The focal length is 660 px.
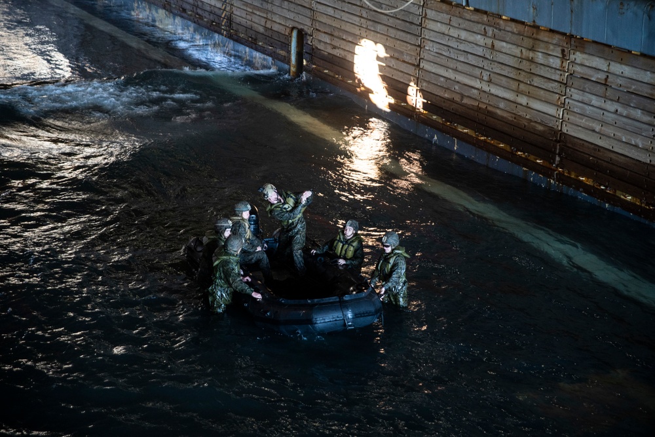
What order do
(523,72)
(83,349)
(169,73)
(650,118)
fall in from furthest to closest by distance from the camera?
1. (169,73)
2. (523,72)
3. (650,118)
4. (83,349)

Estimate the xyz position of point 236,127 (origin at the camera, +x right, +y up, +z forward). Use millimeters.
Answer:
(-2285, 2277, 16406)

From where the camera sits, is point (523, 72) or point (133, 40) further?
point (133, 40)

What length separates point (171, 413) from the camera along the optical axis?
7727 millimetres

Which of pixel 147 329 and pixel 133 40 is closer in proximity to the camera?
pixel 147 329

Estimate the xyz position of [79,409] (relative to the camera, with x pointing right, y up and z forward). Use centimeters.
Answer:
(-292, -224, 772)

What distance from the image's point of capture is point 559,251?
1154 centimetres

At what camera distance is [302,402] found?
797 centimetres

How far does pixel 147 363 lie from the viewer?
848cm

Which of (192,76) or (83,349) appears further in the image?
(192,76)

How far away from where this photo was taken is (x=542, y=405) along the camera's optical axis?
8008mm

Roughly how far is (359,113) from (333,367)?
411 inches

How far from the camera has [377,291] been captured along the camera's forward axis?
9.52 m

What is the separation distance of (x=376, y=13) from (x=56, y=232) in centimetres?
974

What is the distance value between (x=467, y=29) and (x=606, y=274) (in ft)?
20.7

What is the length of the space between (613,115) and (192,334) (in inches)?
326

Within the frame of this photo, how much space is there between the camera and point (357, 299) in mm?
8734

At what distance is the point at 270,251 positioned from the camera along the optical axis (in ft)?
34.1

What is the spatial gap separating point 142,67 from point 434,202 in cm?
1175

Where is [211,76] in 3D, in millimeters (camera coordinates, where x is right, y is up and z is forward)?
(-3537, 4324, 19953)

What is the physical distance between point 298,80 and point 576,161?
31.8 feet

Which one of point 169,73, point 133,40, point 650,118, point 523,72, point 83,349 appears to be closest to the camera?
point 83,349

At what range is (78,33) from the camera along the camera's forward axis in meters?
23.9
